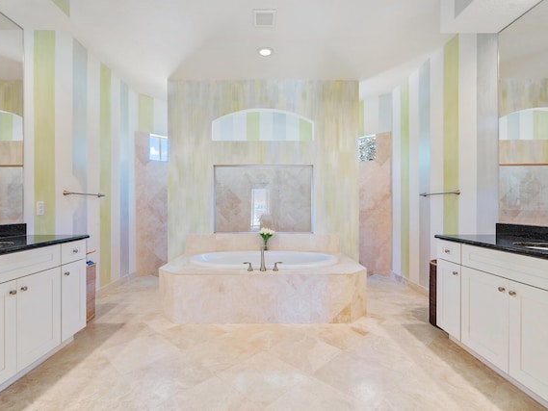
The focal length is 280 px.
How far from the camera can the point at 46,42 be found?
99.5 inches

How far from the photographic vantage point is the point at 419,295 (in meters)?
3.36

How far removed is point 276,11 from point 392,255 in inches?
136

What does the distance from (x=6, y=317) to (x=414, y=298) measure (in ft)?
11.8

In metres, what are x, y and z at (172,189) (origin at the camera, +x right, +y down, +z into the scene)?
(-1.31, -0.21, 3.53)

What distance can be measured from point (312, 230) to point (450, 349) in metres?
1.90

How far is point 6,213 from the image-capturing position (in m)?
2.16

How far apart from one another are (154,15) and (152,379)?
281 cm

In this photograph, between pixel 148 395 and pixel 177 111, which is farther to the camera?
pixel 177 111

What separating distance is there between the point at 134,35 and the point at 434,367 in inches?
146

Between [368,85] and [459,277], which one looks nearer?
[459,277]

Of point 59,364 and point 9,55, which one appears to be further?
point 9,55

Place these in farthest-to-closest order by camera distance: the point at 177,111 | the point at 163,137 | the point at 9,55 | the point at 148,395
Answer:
the point at 163,137 → the point at 177,111 → the point at 9,55 → the point at 148,395

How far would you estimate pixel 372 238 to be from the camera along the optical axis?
4.27m

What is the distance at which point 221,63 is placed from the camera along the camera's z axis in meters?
3.16

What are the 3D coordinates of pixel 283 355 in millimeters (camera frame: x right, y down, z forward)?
(65, 1078, 2001)

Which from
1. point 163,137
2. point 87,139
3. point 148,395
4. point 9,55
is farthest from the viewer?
point 163,137

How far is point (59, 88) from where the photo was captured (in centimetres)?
259

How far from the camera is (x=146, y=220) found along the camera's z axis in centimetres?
414

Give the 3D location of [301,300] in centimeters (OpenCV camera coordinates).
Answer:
(25, 87, 256)

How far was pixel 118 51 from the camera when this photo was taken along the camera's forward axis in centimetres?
294

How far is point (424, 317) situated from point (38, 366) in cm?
317

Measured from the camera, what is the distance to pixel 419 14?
2.44 metres
